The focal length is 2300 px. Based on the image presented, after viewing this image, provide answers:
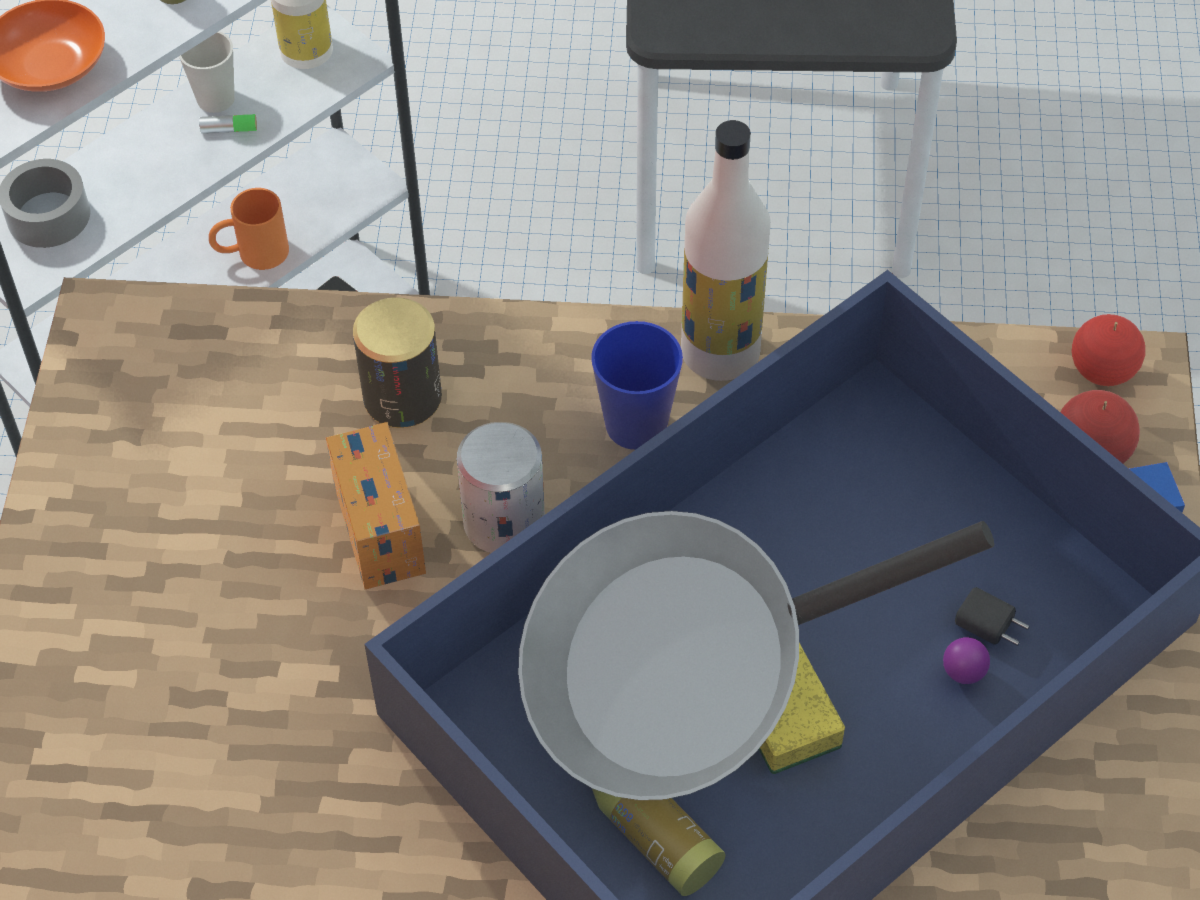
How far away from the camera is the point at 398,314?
208.4 centimetres

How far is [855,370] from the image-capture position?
7.119 ft

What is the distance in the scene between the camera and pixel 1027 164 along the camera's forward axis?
3532 millimetres

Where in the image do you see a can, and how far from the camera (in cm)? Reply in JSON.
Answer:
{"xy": [499, 483], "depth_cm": 197.8}

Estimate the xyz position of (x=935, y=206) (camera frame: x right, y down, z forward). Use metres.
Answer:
(0.509, -0.369, 3.485)

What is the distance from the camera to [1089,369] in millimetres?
2136

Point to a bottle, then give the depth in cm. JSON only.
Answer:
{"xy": [665, 839], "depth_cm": 185.1}

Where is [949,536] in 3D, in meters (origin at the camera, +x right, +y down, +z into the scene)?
(0.271, 0.067, 1.781)

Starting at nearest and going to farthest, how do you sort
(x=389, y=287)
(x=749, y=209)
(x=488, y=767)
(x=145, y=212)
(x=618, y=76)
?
(x=488, y=767), (x=749, y=209), (x=145, y=212), (x=389, y=287), (x=618, y=76)

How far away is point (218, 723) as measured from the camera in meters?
1.971

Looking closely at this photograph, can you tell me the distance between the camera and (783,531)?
6.806 feet

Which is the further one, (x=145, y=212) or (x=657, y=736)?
(x=145, y=212)

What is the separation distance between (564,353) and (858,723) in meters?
0.475

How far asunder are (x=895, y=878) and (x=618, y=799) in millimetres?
236

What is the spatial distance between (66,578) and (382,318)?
1.200ft

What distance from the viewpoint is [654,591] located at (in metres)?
1.923

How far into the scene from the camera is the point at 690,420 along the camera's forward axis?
6.568 feet

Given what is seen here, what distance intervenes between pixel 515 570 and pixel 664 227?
158.2 centimetres
